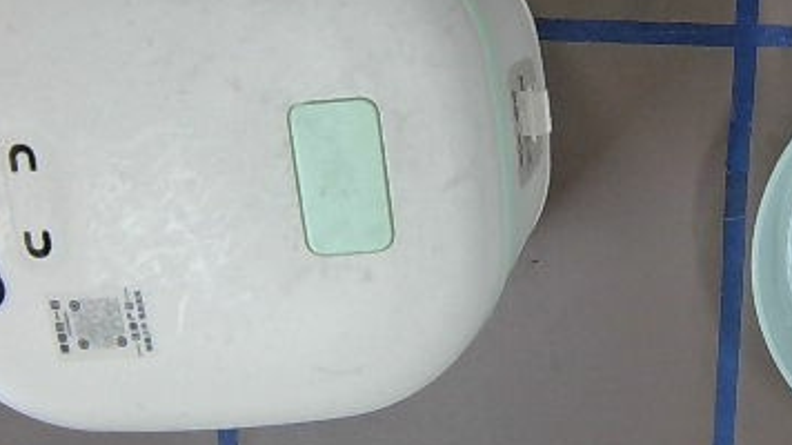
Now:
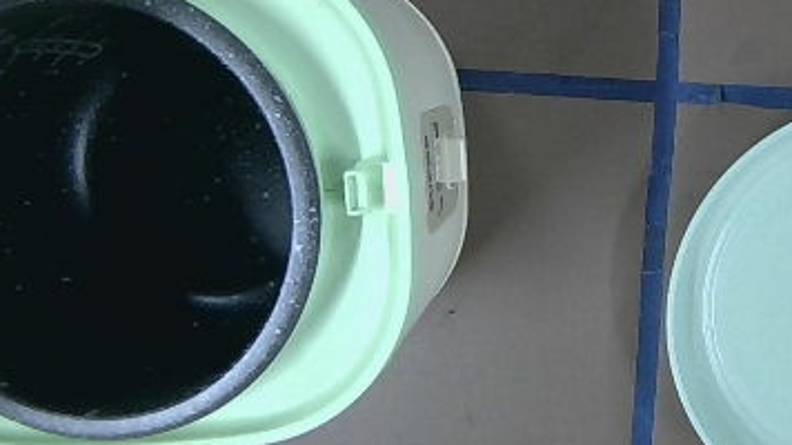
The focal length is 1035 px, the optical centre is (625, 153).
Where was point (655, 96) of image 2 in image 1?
[734, 40]
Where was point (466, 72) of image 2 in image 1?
[542, 21]
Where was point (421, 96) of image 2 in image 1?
[507, 50]
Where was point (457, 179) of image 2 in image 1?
[542, 131]
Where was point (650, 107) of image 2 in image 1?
[730, 52]
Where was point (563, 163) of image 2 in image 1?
[643, 111]
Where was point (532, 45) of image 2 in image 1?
out of view
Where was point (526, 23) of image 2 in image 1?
out of view
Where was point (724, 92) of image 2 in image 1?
out of view
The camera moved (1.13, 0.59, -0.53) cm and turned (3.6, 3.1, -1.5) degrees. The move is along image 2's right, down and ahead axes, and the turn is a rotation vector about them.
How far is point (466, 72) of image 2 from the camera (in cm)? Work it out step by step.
Same point in image 1: (542, 21)
Lens distortion: small
With the camera's turn undone = (542, 21) rotated by (-3.6, -3.1, 1.5) degrees = (489, 83)
Disparity in x = 489 - 466 = 23 px
Pixels from centre = 489 - 625 = -136 px
Depth = (focal length · move right - pixels from centre · move ahead) / disparity = (1035 · 1.13 - (-136) · (-0.53)) / 23 = (1169.55 - 72.08) / 23 = 1097.47 / 23 = 47.7 cm
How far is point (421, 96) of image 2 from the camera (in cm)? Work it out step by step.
Same point in image 1: (507, 50)
Lens distortion: small
With the camera's turn undone = (507, 50) rotated by (-3.6, -3.1, 1.5) degrees = (452, 111)
Disparity in x = 452 - 421 = 31 px
Pixels from centre = 452 - 625 = -173 px
Depth = (focal length · move right - pixels from centre · move ahead) / disparity = (1035 · 1.13 - (-173) · (-0.53)) / 31 = (1169.55 - 91.69) / 31 = 1077.86 / 31 = 34.8 cm
